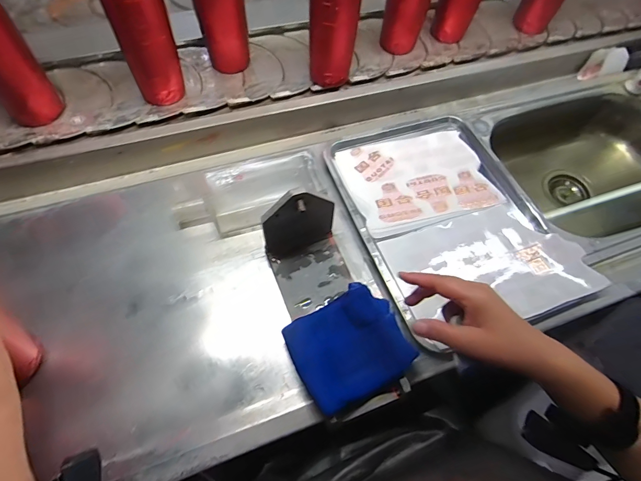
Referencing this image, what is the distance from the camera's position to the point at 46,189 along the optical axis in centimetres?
56.7

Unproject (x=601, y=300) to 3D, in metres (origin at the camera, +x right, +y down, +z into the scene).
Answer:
(0.395, 0.085, 0.511)

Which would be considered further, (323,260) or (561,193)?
(561,193)

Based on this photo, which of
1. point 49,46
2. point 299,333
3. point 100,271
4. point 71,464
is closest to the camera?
point 71,464

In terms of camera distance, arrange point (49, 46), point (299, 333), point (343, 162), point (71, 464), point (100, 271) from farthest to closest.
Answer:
point (49, 46)
point (343, 162)
point (100, 271)
point (299, 333)
point (71, 464)

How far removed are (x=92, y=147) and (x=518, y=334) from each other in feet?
2.059

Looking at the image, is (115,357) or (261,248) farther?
(261,248)

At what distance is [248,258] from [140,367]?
0.191 m

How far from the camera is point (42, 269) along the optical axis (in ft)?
1.645

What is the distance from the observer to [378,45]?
73.2cm

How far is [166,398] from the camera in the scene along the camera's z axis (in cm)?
42.5

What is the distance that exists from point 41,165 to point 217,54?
13.08 inches

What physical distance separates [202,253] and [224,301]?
0.082m

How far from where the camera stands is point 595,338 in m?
1.105

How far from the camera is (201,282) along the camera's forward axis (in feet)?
1.656

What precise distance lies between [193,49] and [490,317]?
0.694 meters

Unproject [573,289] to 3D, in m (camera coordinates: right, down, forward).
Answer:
(0.340, 0.067, 0.489)

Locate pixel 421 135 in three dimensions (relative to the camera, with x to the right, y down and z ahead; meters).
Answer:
(0.186, -0.194, 0.668)

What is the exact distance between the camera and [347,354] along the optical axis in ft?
1.394

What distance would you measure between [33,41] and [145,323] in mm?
630

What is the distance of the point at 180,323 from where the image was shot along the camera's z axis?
1.549ft

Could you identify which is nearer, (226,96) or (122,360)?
(122,360)

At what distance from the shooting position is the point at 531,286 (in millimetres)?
518
